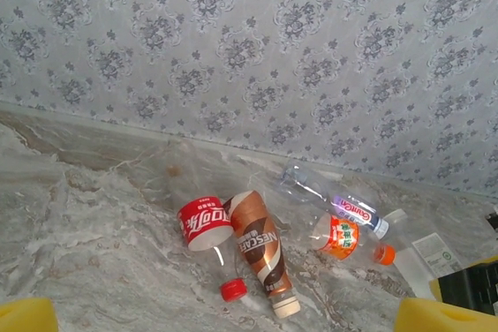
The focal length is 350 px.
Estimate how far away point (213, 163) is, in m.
0.567
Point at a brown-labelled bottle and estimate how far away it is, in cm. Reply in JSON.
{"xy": [261, 253], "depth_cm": 43.4}
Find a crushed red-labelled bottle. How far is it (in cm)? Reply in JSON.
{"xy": [205, 222], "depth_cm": 42.7}
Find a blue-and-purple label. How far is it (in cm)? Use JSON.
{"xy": [335, 203], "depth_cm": 51.6}
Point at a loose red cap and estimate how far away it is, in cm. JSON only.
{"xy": [233, 289], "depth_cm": 40.3}
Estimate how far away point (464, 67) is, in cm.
48.9
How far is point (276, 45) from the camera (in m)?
0.469
